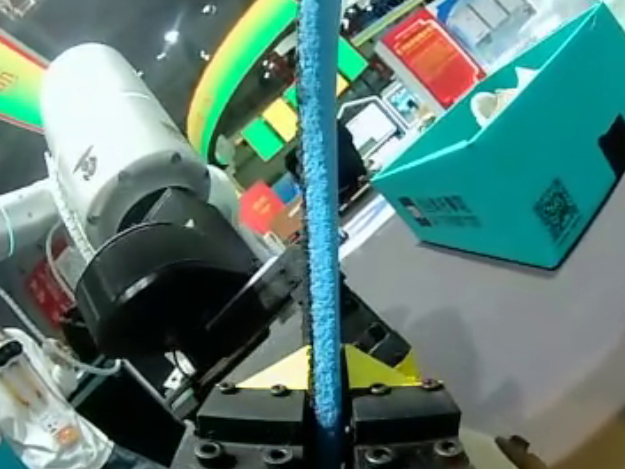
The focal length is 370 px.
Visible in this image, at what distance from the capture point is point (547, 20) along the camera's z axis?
468.8 cm

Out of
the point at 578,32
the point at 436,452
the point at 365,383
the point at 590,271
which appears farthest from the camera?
the point at 578,32

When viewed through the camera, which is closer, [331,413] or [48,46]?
[331,413]

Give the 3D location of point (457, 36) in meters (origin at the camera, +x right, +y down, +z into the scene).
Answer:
(2.959, -4.044, 6.500)

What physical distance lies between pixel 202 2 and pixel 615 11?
729.8cm

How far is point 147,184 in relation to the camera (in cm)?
20.6

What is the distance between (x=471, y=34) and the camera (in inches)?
251.17

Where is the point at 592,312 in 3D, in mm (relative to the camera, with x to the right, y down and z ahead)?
(197, 59, 208)

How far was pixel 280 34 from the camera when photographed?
702.5cm

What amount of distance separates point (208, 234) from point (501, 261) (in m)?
0.322

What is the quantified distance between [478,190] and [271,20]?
7.915 m

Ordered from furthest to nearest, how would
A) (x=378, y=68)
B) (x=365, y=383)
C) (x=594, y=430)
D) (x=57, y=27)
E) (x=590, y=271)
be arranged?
(x=378, y=68)
(x=57, y=27)
(x=590, y=271)
(x=594, y=430)
(x=365, y=383)

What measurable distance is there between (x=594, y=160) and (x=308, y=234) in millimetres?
339

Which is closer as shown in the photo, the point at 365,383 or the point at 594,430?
the point at 365,383

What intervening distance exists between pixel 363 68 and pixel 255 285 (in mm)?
8320

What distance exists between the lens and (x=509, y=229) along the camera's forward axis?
311 mm

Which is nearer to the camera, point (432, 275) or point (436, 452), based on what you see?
point (436, 452)

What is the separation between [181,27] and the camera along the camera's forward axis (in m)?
6.465

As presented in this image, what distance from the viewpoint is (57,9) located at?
13.895 ft

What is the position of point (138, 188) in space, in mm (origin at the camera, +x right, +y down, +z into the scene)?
(-102, -26, 203)

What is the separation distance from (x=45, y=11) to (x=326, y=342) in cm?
689.5

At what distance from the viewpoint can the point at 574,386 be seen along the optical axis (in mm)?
176

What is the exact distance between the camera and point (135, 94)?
0.774ft
